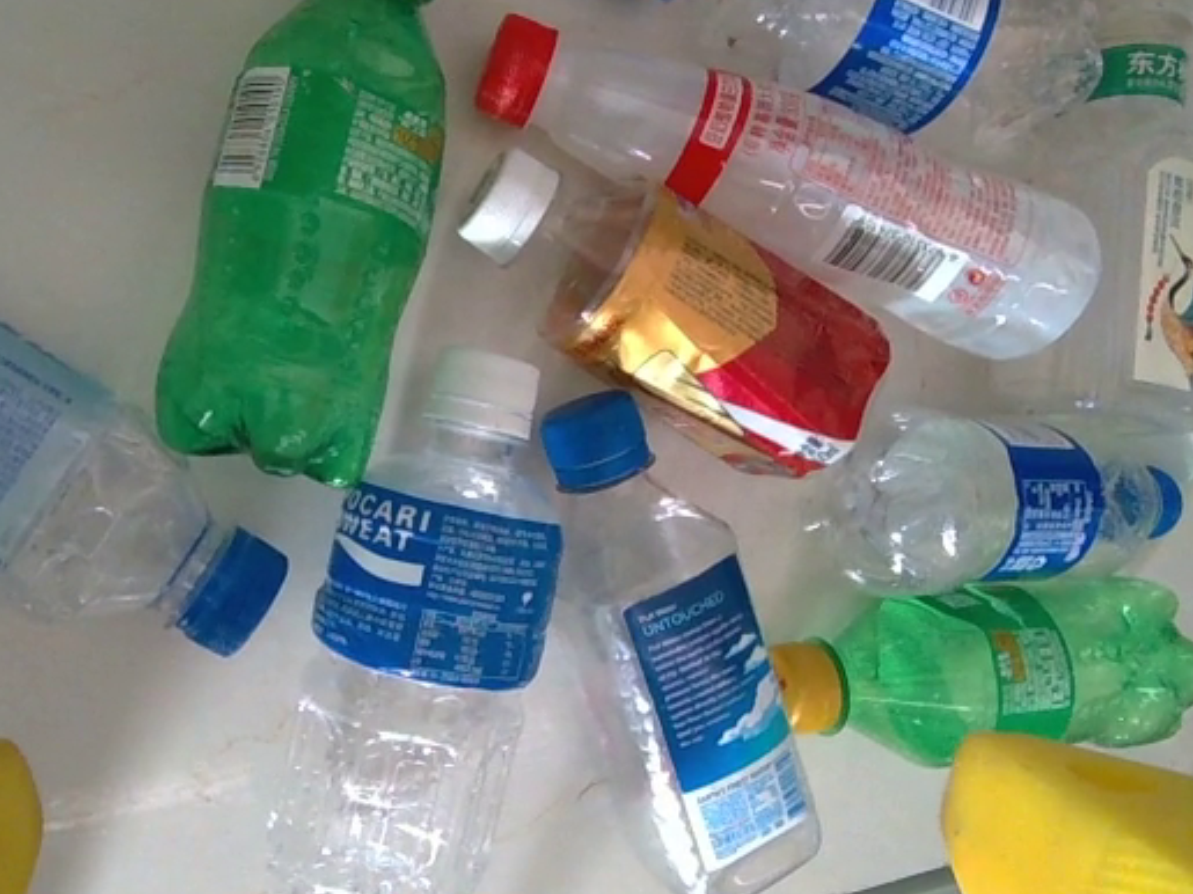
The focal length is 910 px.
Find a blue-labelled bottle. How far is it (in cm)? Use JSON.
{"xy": [675, 665], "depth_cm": 26.0}
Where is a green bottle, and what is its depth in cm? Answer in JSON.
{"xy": [320, 193], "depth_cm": 22.0}
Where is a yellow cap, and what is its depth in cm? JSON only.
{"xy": [814, 695], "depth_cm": 29.6}
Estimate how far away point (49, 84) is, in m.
0.26
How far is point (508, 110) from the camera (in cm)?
27.3
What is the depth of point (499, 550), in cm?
23.6
